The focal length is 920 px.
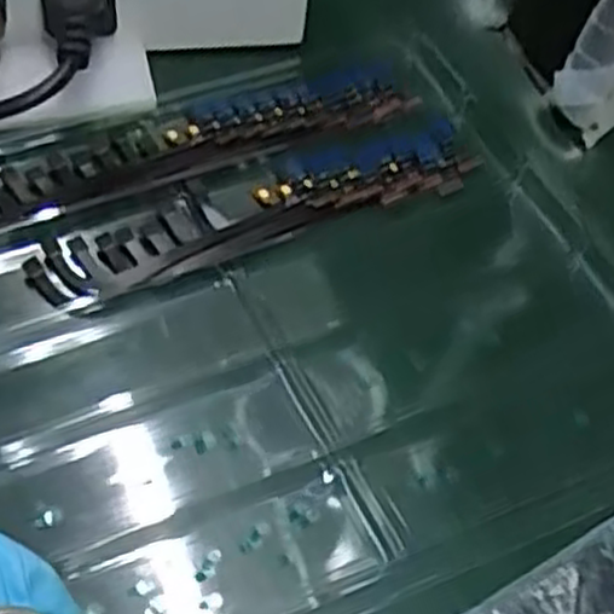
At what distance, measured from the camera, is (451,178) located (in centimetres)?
37.0

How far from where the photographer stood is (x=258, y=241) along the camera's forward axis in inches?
13.35

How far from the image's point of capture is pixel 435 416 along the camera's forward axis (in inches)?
11.90

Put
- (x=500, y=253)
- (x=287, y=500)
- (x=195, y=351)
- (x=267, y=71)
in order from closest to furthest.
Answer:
1. (x=287, y=500)
2. (x=195, y=351)
3. (x=500, y=253)
4. (x=267, y=71)

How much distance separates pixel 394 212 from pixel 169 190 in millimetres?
84

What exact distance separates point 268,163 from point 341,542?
15.5 cm

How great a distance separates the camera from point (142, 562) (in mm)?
263

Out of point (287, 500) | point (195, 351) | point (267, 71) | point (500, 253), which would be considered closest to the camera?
point (287, 500)

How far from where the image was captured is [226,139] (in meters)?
0.37

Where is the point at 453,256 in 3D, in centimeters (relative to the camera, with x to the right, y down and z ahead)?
(5.2, -1.7, 34.3)

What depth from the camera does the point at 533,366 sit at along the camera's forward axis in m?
0.32

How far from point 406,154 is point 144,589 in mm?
200

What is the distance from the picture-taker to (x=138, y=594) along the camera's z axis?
0.26 m

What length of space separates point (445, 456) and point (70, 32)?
218 millimetres

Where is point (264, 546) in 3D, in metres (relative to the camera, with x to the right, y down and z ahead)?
(-0.013, 0.073, 0.271)

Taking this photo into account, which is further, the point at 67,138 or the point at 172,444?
the point at 67,138

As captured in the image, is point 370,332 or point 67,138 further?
point 67,138

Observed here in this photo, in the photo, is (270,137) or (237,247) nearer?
(237,247)

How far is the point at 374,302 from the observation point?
0.32 m

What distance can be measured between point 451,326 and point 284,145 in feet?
0.33

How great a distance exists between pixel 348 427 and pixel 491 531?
0.06m

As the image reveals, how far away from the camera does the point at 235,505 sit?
277mm

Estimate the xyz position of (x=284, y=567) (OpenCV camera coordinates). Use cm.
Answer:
(-0.7, 7.8, 26.9)
